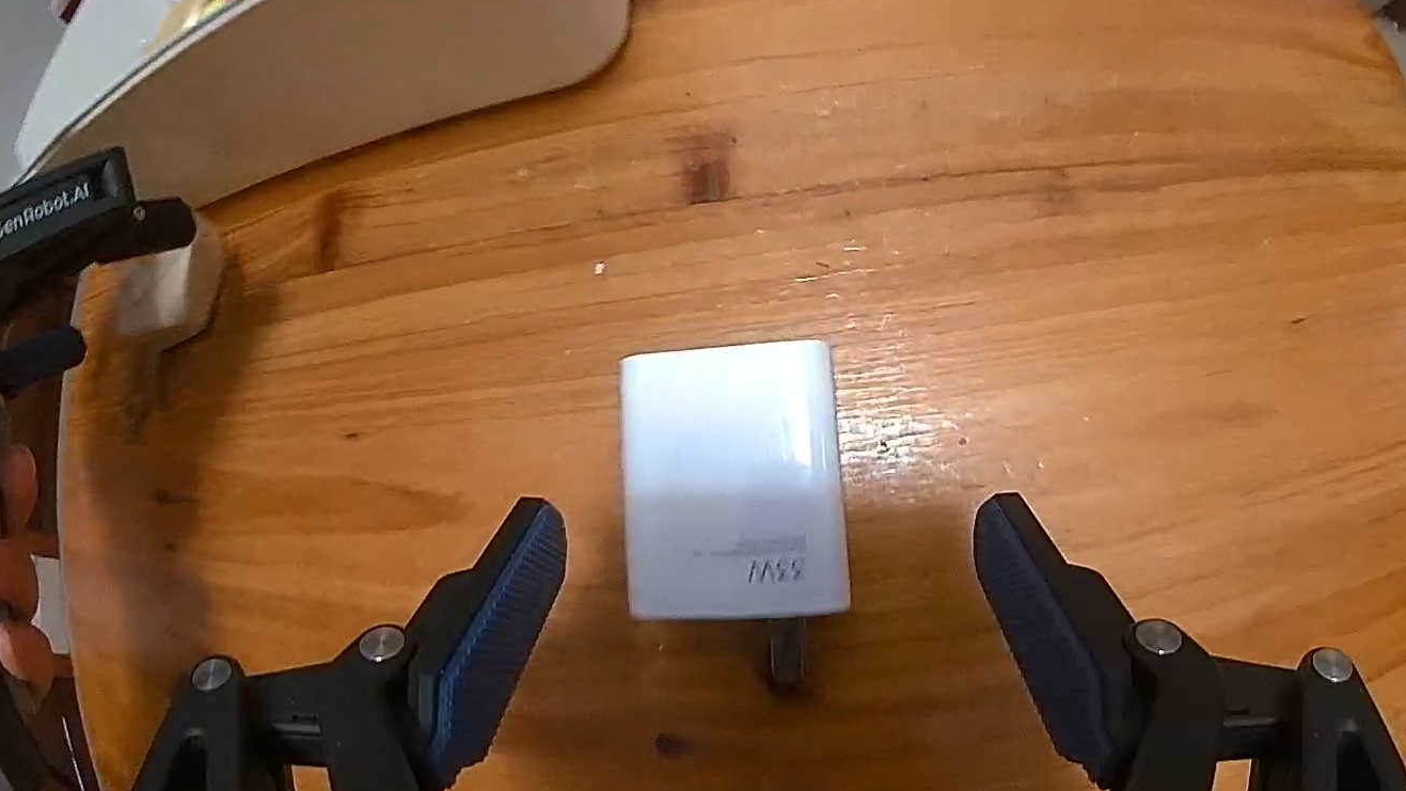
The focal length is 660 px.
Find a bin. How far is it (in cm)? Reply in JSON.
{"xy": [422, 36], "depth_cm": 14.1}
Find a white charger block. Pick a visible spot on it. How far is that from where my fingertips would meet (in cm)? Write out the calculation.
Where the fingertips would meet: pixel (778, 510), depth ≈ 12.9 cm
White charger block: pixel (731, 479), depth ≈ 12.2 cm
Ahead = object depth - fingertip depth = 12.2 - 12.9 = -0.7 cm
Right of the fingertips ≈ -0.9 cm
Down from the fingertips ≈ -0.8 cm
Distance = sqrt(ahead^2 + right^2 + down^2) = sqrt((-0.7)^2 + (-0.9)^2 + (-0.8)^2) = 1.4 cm
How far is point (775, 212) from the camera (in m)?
0.164
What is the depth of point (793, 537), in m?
0.118
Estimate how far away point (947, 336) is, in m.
0.150
